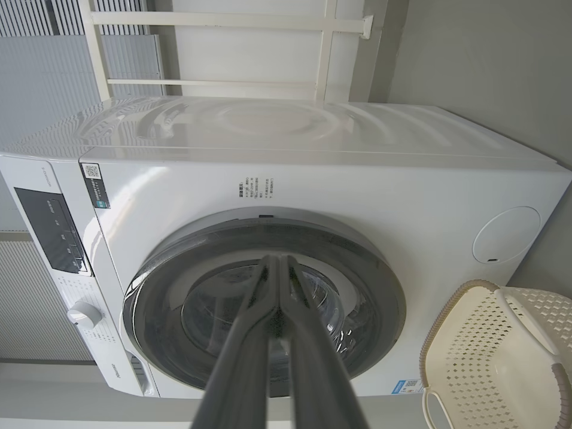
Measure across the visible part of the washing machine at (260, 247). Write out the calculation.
True size ≈ 75.8 cm
Opposite edges: (37, 247), (529, 247)
Size in the image = 529 - 37 = 492 px
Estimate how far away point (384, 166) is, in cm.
37.4
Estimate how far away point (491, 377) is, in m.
0.507
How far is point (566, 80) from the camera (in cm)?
40.5
